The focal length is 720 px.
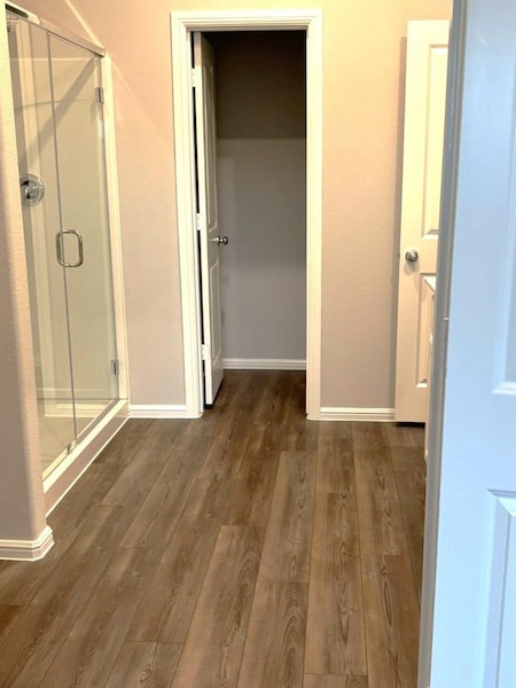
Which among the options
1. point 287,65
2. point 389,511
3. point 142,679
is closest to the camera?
point 142,679

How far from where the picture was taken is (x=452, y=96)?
4.20ft

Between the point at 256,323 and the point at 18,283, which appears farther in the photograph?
the point at 256,323

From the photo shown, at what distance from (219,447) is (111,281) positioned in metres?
1.13

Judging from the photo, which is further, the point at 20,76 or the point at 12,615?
the point at 20,76

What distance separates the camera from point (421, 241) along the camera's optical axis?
3.77m

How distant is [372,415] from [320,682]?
2194 mm

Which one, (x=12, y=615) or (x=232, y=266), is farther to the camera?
(x=232, y=266)

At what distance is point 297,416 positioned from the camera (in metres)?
4.21

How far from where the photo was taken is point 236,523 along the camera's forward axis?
9.66 feet

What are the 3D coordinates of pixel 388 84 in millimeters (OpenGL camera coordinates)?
(670, 1336, -3710)

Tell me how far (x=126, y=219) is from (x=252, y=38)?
1.69m

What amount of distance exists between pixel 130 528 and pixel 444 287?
2.00 metres

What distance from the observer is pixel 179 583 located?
252 centimetres

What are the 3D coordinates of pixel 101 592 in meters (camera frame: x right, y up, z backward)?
(-0.53, -0.85, -2.49)

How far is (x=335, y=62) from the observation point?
3.71m

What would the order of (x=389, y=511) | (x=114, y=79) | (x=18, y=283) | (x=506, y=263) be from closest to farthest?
(x=506, y=263) < (x=18, y=283) < (x=389, y=511) < (x=114, y=79)

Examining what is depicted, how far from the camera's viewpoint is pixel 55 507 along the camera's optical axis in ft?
10.2

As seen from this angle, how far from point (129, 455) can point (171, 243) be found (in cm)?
118

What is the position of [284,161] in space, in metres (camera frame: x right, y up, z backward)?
(0.19, 1.25, -4.97)

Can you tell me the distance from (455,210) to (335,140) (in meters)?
2.73

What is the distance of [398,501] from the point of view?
123 inches

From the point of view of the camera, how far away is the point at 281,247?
16.7ft
